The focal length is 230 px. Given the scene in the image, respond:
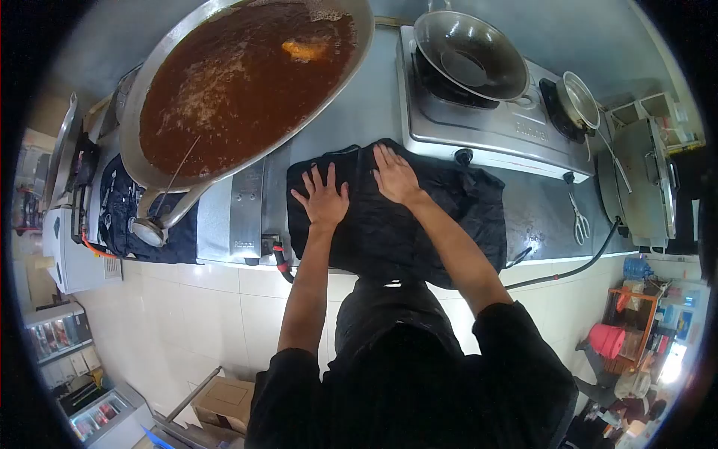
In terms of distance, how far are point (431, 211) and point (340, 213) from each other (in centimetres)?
19.2

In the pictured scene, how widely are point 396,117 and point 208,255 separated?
629mm

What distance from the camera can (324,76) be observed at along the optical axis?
0.288 meters

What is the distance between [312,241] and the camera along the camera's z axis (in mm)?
453

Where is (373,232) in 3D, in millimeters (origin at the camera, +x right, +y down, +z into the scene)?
(18, 12, 536)

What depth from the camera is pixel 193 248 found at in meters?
0.522

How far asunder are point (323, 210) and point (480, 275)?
1.097ft

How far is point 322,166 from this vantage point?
0.537 m

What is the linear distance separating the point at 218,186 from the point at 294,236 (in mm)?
275

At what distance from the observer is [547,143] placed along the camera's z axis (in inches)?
18.09

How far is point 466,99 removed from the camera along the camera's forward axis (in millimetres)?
436

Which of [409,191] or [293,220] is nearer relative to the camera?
[409,191]

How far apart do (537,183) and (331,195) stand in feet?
2.087

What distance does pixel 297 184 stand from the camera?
1.765ft

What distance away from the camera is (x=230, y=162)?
0.280m

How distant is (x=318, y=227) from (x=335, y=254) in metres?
0.104

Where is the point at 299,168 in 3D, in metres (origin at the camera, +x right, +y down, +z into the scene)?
(-0.164, -0.148, 0.547)

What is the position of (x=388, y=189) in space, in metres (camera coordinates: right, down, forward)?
(0.050, -0.082, 0.486)

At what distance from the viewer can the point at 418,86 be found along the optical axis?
1.432 feet
